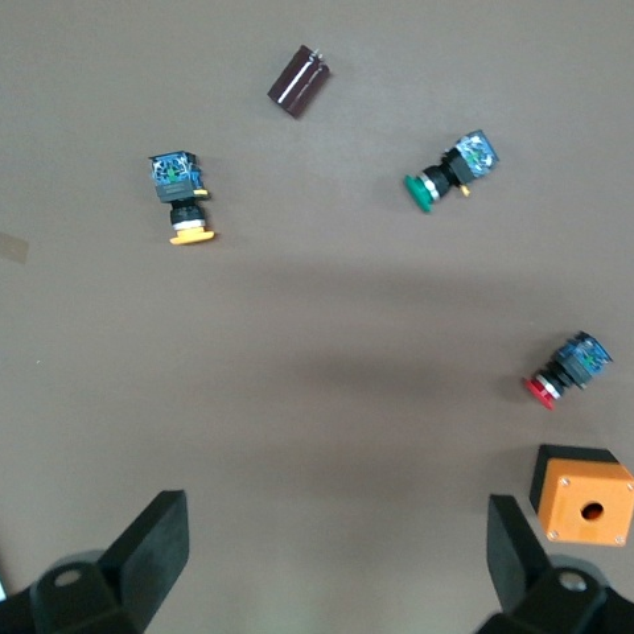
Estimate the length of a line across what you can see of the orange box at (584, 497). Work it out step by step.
Real span ≈ 9.3 cm
Opposite edges: (581, 541), (589, 448)
Span in the image = sqrt((589 - 581)^2 + (541 - 448)^2) = 93 px
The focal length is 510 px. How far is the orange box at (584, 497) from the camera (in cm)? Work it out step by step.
Depth = focal length * real span / span in the image = 510 * 9.3 / 93 = 51.0 cm
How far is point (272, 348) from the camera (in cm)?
51.3
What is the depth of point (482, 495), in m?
0.552
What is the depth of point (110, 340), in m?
0.512
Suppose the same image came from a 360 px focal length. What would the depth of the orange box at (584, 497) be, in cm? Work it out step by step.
Depth = focal length * real span / span in the image = 360 * 9.3 / 93 = 36.0 cm
